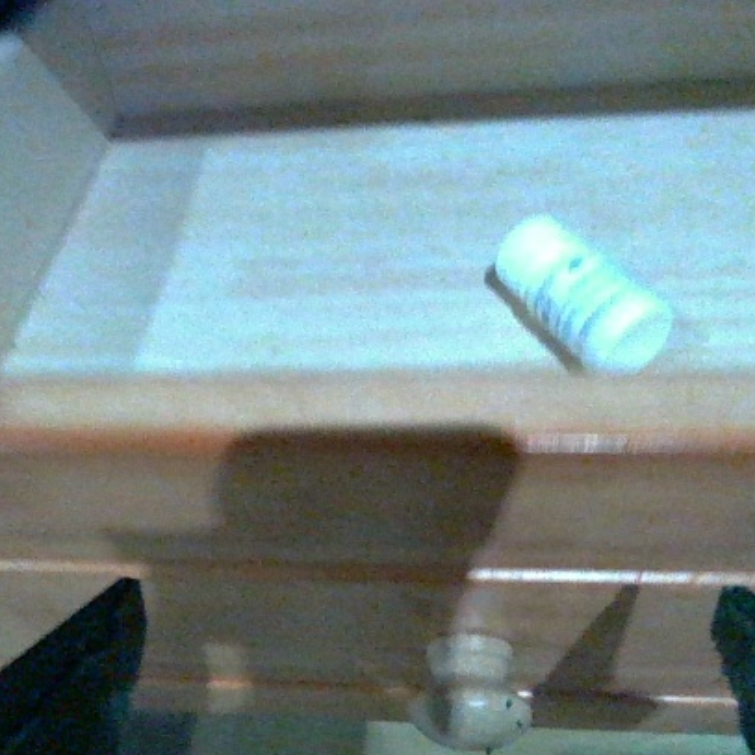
**Question:** In the gripper frame, what is the left/right and up/down move toward the round knob at (472, 689)?
**Answer:** 0.014 meters right, then 0.045 meters down.

**Question:** How far should I advance the hand so its fingertips are level with the round knob at (472, 689)?
**Answer:** 0.027 meters.

